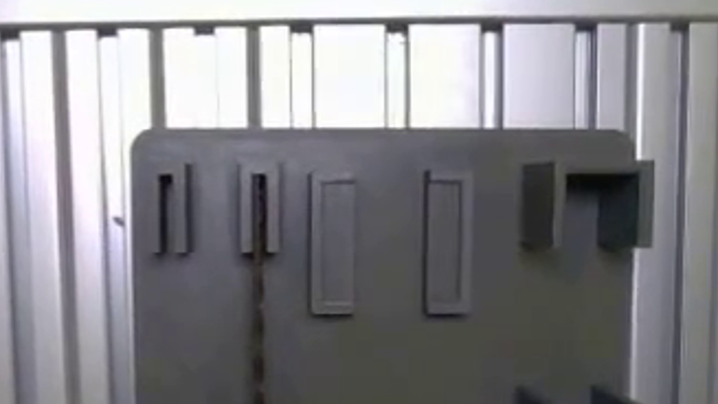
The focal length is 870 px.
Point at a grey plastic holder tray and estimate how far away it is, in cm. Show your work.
Pixel: (451, 266)
Endpoints: (137, 382), (624, 382)
Apparent size = 624 - 137 = 487 px
True size ~ 20.6 cm
Depth = focal length * true size / apparent size = 870 * 20.6 / 487 = 36.8 cm
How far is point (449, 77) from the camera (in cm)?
35.8
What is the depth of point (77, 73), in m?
0.354
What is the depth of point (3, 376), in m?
0.366
